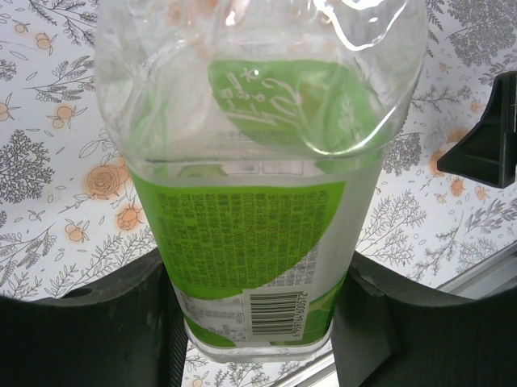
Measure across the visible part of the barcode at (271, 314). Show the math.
True size ≈ 1.8 cm
Edge pixels: (246, 314), (305, 314)
Apparent size = 305 - 246 = 59 px
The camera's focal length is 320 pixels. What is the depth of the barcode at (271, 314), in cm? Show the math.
Distance from the camera = focal length * true size / apparent size = 320 * 1.8 / 59 = 9.8 cm
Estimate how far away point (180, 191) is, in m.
0.062
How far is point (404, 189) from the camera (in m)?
0.364
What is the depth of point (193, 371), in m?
0.298
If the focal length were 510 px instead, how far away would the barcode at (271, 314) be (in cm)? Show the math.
Distance from the camera = focal length * true size / apparent size = 510 * 1.8 / 59 = 15.6 cm
